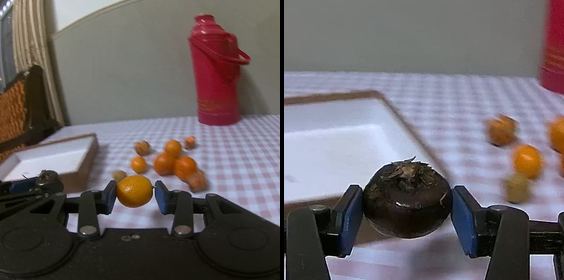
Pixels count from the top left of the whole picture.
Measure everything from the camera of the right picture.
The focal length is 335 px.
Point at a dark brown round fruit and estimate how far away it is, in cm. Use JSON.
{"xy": [407, 200], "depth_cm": 13.5}
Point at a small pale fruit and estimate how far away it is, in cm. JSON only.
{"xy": [518, 187], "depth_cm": 25.4}
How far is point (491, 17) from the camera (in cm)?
63.9
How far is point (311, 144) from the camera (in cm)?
35.8
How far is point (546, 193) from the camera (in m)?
0.28
